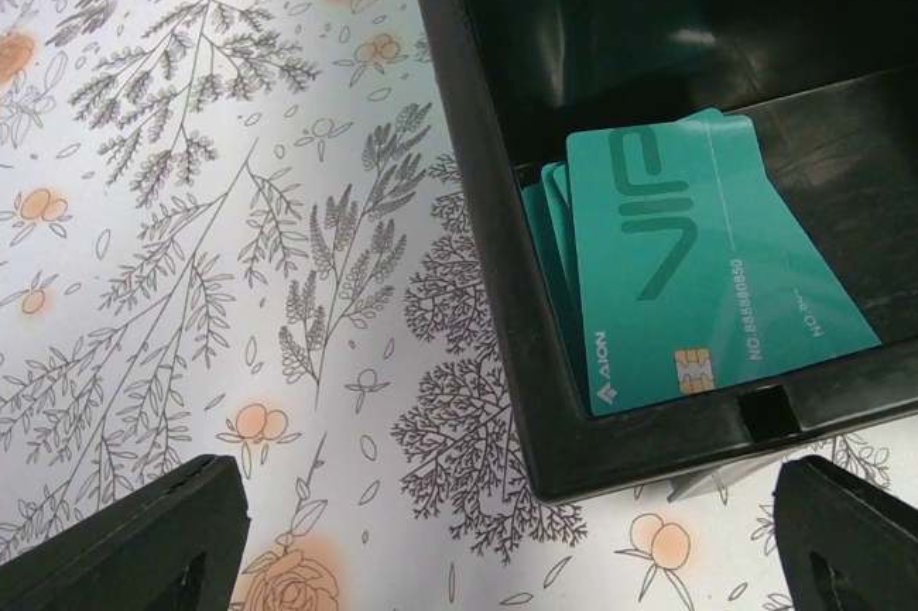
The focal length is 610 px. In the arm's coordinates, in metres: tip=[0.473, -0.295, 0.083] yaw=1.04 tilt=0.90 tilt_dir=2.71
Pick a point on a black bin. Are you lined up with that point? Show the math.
Black bin: at (898, 45)
Going straight down, the gripper lands at: (549, 522)
Gap right in the picture ≈ 0.117 m
Gap up in the picture ≈ 0.135 m
Picture right, in the arm's axes = (cos(yaw), sin(yaw)) = (cos(1.04), sin(1.04)) = (0.506, 0.862)
Picture up, in the arm's axes = (-sin(yaw), cos(yaw)) = (-0.862, 0.506)
Move = gap right × picture right + gap up × picture up = 0.117 × (0.506, 0.862) + 0.135 × (-0.862, 0.506) = (-0.057, 0.169) m
Target = tip + move = (0.473, -0.295) + (-0.057, 0.169) = (0.416, -0.126) m
Length of the move = √((-0.057)² + 0.169²) = 0.178 m
Lined up (within 0.02 m)? 0.178 ≥ 0.02, so no
